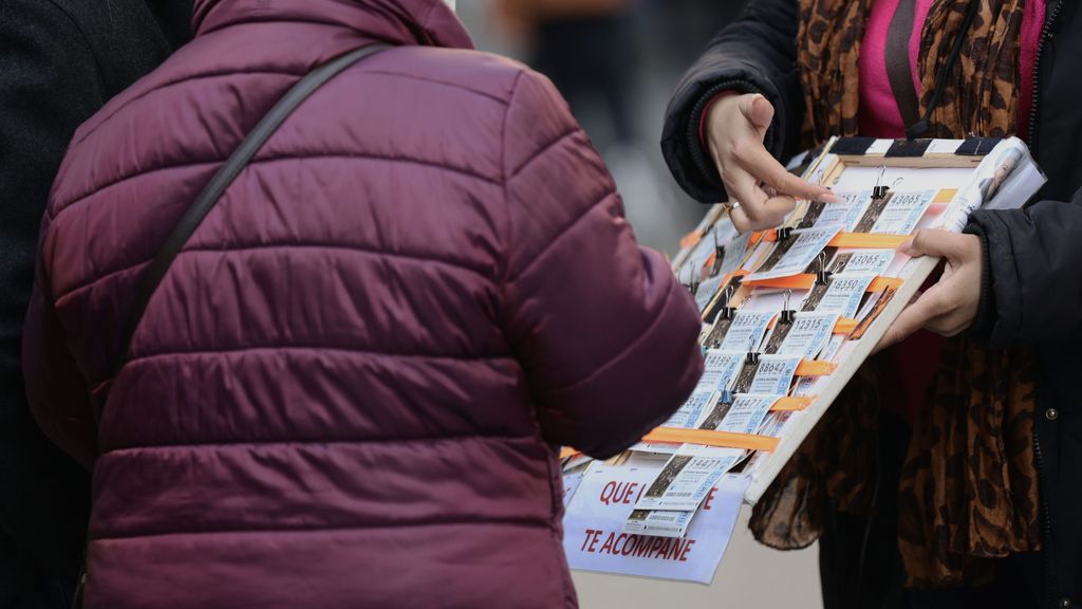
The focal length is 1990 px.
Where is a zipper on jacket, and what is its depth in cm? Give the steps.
Position in the image: (1039, 455)
Edges: (1051, 8), (1051, 607)
Span in the image = 607 - 8 = 599 px
Actual span: about 66.2 cm
Distance = focal length * actual span / span in the image = 1990 * 66.2 / 599 = 219.9 cm
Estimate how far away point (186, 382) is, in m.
1.809
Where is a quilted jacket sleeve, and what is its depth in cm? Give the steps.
Position in the image: (585, 287)
Edges: (524, 72), (631, 442)
Span in the image = sqrt((631 - 524)^2 + (442 - 72)^2) = 385 px
Actual span: about 35.4 cm
Distance = focal length * actual span / span in the image = 1990 * 35.4 / 385 = 183.0 cm
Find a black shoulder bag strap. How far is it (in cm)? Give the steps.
Position in the image: (216, 195)
Edges: (73, 603), (375, 43)
Span in the image = sqrt((375 - 73)^2 + (603 - 43)^2) = 636 px
Actual span: about 57.8 cm
Distance = focal length * actual span / span in the image = 1990 * 57.8 / 636 = 180.9 cm
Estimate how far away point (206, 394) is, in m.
1.801
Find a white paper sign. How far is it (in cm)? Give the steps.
Position in the image: (639, 550)
Edges: (564, 528), (730, 532)
Span in the image = sqrt((730 - 564)^2 + (532 - 528)^2) = 166 px
Actual span: about 17.7 cm
Distance = focal length * actual span / span in the image = 1990 * 17.7 / 166 = 212.2 cm
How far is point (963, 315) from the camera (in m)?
2.151
